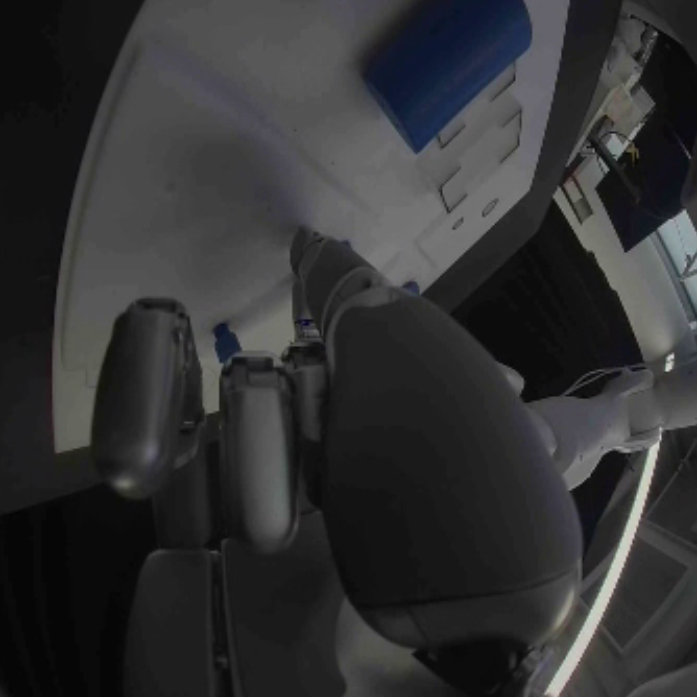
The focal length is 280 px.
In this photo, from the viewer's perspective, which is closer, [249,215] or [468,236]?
[249,215]

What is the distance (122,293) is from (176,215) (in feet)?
0.12

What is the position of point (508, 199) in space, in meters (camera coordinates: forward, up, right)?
(0.273, 0.139, 0.185)

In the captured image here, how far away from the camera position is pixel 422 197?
0.19 meters

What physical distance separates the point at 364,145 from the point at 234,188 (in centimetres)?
6.6

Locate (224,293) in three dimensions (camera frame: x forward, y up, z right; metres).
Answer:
(0.126, 0.021, -0.060)

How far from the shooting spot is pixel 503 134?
0.14 meters

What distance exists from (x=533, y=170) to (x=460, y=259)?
5.78 inches

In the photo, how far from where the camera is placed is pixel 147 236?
0.08m

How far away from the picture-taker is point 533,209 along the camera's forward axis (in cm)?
40.4

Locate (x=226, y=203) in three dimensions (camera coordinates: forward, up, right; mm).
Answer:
(93, 43, -46)

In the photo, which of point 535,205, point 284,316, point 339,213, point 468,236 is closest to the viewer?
point 339,213

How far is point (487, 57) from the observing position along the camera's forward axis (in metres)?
0.07

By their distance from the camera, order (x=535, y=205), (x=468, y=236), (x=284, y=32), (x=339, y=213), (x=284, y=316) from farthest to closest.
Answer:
(x=535, y=205) → (x=468, y=236) → (x=284, y=316) → (x=339, y=213) → (x=284, y=32)

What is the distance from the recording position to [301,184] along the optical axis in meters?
0.11

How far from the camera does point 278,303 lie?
0.532 feet

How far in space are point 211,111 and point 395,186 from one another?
0.12 m

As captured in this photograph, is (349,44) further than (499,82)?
No

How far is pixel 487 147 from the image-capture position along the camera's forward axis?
14.1 cm

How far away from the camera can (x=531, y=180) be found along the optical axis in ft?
0.92

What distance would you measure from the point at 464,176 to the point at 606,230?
2.99m

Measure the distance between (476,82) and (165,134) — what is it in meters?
0.11

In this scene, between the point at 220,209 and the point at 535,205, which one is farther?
the point at 535,205
